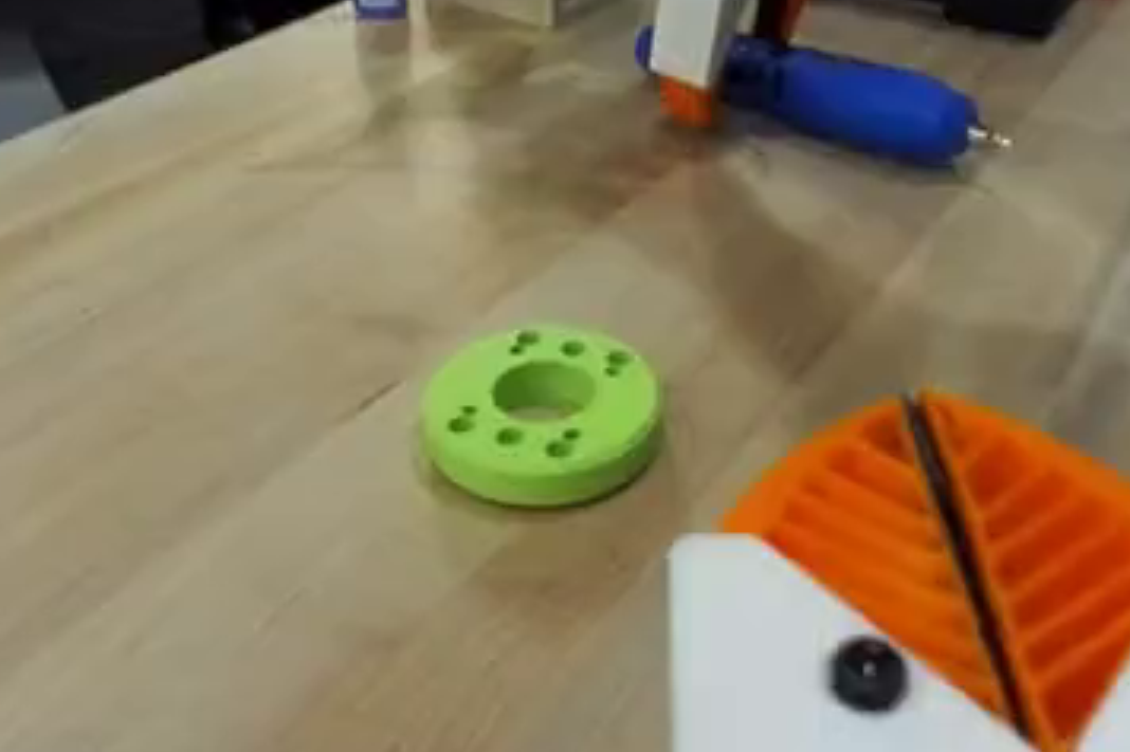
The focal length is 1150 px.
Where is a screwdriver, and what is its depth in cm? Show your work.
Pixel: (874, 109)
Endpoints: (855, 146), (876, 63)
Size in the image = √((876 − 855)² + (146 − 63)²) = 86 px
Physical size ≈ 4.5 cm
Depth = focal length × physical size / size in the image = 1150 × 4.5 / 86 = 60.2 cm
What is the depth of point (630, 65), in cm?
72.8
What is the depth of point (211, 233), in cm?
55.3
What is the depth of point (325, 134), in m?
0.64
